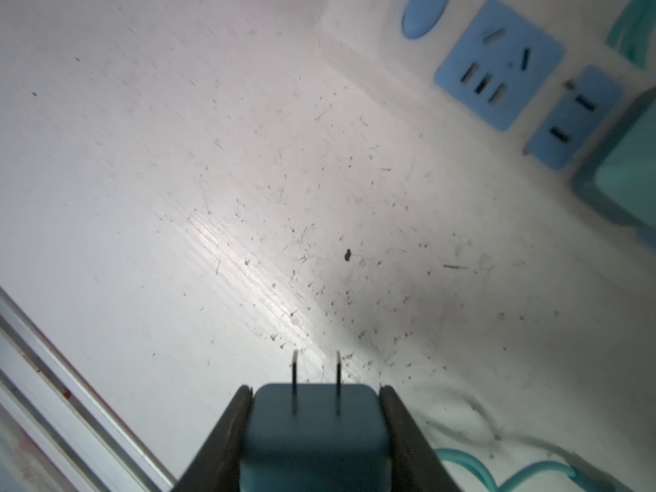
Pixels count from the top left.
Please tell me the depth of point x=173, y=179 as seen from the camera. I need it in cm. 15.4 cm
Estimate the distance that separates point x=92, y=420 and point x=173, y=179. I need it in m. 0.160 m
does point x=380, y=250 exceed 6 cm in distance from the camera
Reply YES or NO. YES
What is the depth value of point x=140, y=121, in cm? 15.3 cm
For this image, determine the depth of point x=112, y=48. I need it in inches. 5.9 in
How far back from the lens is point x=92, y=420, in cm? 17.7 cm
